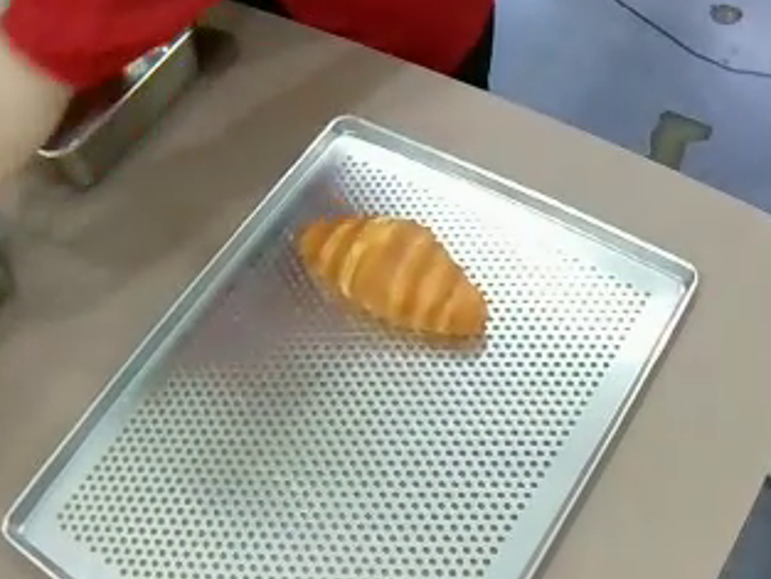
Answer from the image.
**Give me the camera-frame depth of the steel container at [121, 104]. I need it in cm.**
65.5 cm

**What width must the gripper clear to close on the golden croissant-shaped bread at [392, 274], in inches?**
2.8 in

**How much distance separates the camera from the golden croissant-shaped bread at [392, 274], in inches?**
22.6 in

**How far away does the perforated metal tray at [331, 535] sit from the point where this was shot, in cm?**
53.9 cm

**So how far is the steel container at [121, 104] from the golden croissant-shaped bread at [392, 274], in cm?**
27.3 cm

